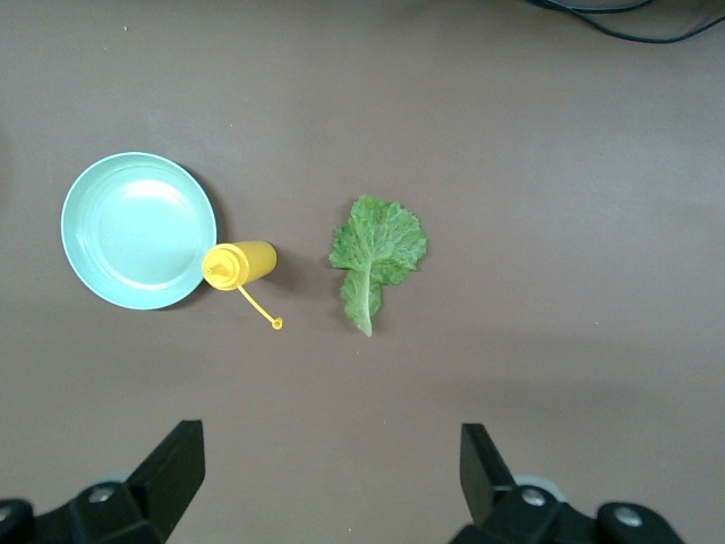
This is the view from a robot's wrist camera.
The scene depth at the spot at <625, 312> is 57.6 centimeters.
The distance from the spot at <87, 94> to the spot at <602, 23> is 65.3 centimeters.
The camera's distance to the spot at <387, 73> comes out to 54.7 centimeters.
